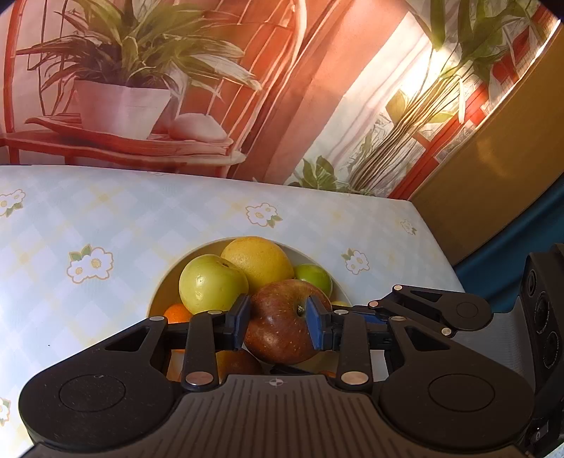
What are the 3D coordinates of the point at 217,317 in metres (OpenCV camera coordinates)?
(-0.025, 0.033, 0.104)

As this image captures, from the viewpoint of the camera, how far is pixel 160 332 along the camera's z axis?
8.1cm

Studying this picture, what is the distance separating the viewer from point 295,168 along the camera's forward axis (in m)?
0.497

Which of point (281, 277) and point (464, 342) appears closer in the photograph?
point (464, 342)

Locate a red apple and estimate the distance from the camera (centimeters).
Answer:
(282, 328), 14.0 centimeters

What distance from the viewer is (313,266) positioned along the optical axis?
237 mm

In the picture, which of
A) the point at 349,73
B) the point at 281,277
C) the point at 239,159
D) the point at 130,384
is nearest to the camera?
the point at 130,384

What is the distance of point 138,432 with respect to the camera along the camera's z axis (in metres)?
0.039

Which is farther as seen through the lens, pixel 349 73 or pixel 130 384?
pixel 349 73

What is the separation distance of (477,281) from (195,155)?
2.806 ft

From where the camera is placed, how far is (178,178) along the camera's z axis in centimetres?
30.0

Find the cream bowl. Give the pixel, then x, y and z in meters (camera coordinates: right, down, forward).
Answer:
(159, 296), at (-0.087, 0.044, 0.178)

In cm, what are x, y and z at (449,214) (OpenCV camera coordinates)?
(50.5, -6.7, 65.1)

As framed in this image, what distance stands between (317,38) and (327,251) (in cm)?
28.3

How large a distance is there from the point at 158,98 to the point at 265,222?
0.714 feet

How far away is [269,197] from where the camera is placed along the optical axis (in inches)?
13.43

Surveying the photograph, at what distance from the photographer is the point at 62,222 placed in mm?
192

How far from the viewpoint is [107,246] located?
0.205 m

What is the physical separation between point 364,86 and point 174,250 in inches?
14.61
